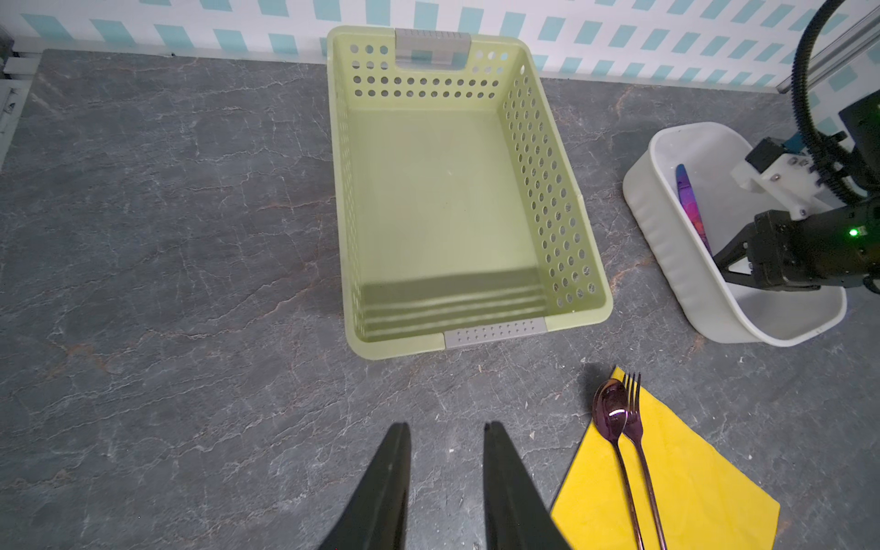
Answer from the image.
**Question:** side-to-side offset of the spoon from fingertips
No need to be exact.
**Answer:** right 6 in

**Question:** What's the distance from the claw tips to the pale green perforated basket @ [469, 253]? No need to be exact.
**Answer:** 10 in

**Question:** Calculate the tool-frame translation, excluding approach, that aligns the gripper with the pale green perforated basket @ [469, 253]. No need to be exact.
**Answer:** right 1 in, then down 2 in

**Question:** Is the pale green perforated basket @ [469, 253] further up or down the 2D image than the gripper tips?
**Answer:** up

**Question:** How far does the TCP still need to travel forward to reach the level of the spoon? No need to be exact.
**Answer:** 6 in

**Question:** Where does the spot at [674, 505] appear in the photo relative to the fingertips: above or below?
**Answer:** below

